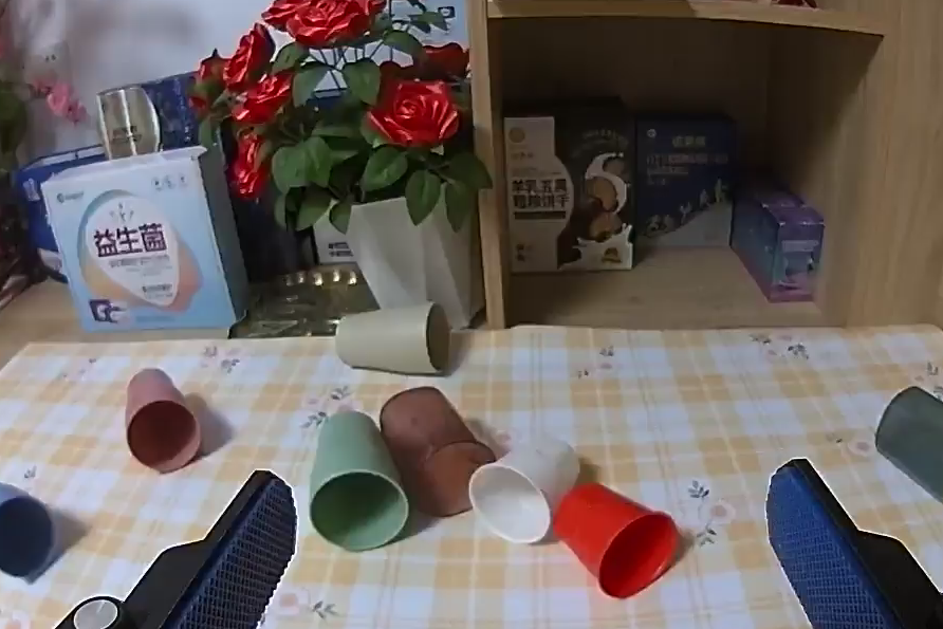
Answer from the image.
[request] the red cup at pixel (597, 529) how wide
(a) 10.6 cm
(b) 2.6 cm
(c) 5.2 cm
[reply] c
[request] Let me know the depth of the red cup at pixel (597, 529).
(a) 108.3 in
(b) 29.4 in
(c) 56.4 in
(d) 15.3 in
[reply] d
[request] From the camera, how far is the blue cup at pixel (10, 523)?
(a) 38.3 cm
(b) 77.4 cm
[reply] a
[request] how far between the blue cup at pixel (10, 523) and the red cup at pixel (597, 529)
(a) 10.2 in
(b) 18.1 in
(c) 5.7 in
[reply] b
